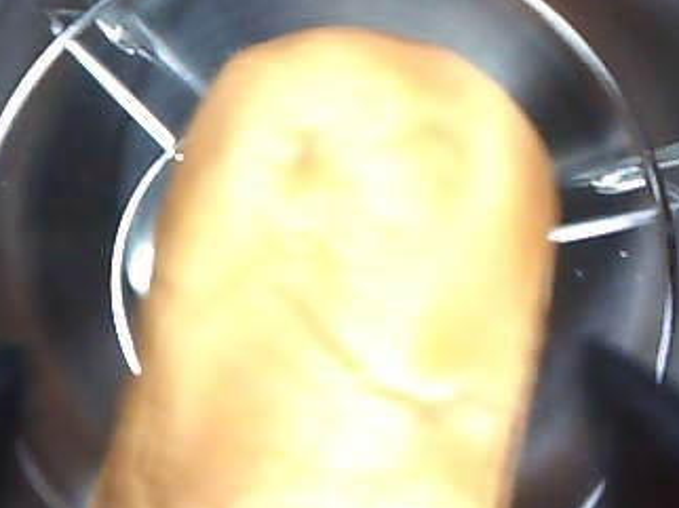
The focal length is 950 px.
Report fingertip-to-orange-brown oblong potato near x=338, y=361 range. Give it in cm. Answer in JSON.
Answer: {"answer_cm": 2.2}
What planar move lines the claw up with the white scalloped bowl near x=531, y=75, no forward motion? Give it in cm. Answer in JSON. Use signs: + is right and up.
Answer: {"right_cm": null, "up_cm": null}
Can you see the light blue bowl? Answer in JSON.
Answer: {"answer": false}
